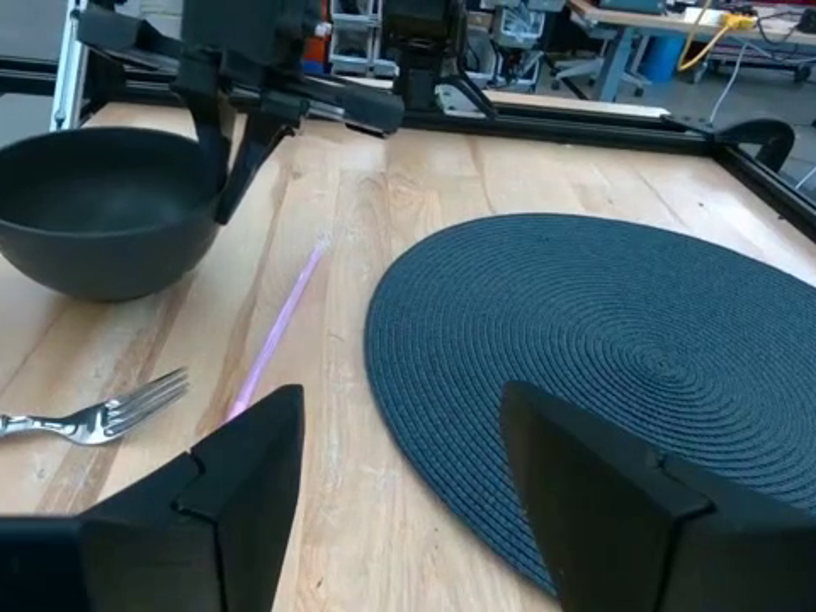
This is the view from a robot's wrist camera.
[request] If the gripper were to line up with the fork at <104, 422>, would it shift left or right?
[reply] left
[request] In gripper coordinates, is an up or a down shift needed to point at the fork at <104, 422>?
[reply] down
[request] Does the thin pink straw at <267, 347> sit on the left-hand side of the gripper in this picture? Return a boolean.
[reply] True
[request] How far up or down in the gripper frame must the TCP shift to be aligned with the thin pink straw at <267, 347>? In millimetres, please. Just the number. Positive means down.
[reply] 85
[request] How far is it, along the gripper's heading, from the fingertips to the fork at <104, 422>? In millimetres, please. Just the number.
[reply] 147
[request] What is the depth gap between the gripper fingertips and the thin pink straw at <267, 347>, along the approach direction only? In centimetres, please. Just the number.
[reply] 21.0
